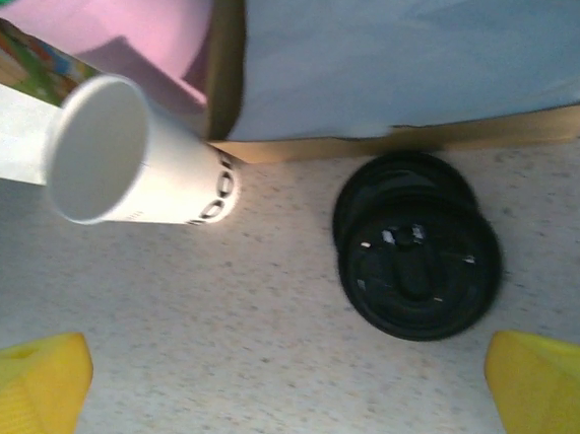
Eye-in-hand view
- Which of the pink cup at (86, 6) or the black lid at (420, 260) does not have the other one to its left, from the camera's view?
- the pink cup
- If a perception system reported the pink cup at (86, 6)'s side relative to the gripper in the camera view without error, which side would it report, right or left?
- left
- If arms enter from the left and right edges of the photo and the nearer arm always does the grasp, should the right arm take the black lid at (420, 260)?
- yes
